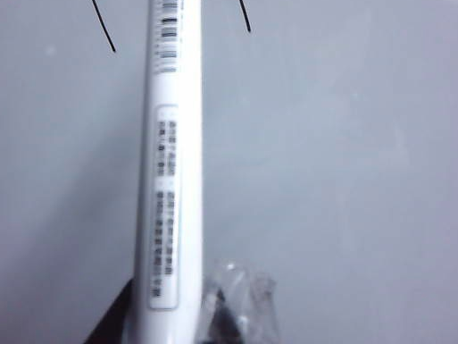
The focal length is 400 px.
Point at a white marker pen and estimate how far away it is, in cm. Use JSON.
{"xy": [166, 290], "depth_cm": 8.1}
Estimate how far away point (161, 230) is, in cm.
8.5
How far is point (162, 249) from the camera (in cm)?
8.4
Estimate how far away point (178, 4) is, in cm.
10.6
